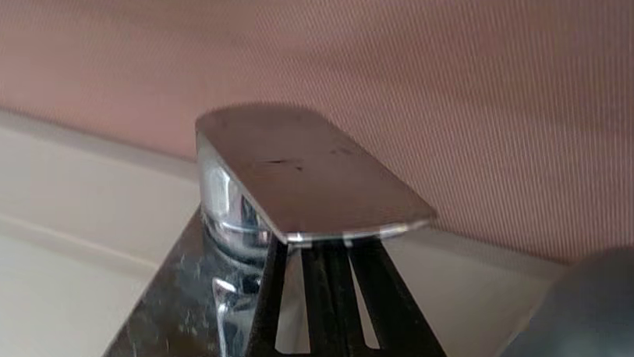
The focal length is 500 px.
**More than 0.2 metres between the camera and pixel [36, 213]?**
yes

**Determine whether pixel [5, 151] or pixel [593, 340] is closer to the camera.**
pixel [593, 340]

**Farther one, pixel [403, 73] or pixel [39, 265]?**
pixel [39, 265]

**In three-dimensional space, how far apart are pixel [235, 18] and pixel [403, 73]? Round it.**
0.07 metres

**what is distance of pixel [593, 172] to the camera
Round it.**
0.22 metres

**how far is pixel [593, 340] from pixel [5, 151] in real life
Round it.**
0.30 metres

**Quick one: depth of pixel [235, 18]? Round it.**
0.21 metres

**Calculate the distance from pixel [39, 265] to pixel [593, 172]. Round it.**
0.30 metres

